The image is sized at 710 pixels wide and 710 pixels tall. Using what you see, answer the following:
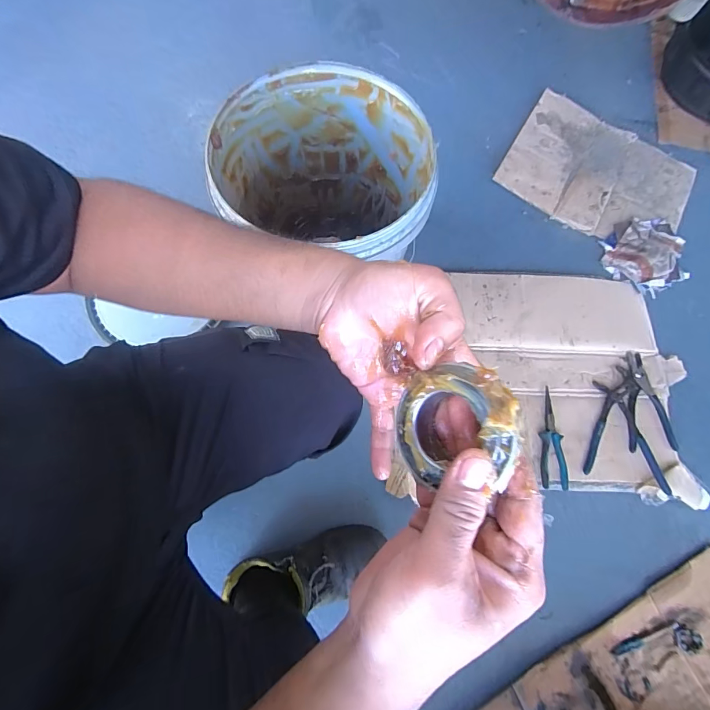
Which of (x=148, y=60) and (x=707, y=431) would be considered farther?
(x=148, y=60)

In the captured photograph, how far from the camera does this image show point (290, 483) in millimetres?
764

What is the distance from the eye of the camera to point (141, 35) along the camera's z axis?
3.565 ft

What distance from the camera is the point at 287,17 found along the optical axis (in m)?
1.16

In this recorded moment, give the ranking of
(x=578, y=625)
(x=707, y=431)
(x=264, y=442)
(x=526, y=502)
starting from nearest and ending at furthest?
1. (x=526, y=502)
2. (x=264, y=442)
3. (x=578, y=625)
4. (x=707, y=431)

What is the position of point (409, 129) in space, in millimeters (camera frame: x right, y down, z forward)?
(80, -331, 569)

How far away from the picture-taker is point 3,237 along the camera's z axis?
0.22 metres

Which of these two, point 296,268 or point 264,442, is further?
point 264,442

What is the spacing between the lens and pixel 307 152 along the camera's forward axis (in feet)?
2.28

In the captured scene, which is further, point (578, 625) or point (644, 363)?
point (644, 363)

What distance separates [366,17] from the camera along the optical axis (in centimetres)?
114.0

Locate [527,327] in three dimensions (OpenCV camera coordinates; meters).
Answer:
(0.380, -0.061, 0.854)

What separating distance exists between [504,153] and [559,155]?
0.474 ft

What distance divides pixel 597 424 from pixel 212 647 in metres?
0.79

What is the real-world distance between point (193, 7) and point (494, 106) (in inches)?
37.10

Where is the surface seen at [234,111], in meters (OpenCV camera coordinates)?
(-0.170, -0.344, 0.548)

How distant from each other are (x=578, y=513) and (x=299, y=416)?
2.054 ft

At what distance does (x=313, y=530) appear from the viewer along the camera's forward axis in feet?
2.33

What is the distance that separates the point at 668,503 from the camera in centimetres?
77.4

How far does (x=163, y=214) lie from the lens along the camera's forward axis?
0.29 metres

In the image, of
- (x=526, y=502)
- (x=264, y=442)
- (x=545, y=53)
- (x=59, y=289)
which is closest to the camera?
(x=526, y=502)

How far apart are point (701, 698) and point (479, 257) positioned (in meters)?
0.92

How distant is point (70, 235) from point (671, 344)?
1.13m
